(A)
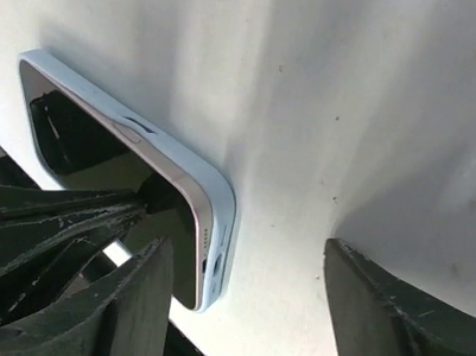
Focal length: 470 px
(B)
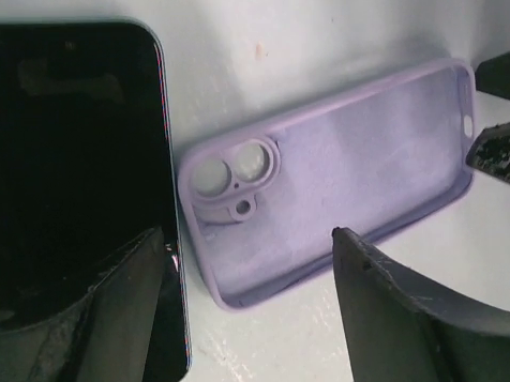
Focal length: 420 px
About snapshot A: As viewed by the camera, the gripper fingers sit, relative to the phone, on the right.
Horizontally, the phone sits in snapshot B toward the left.
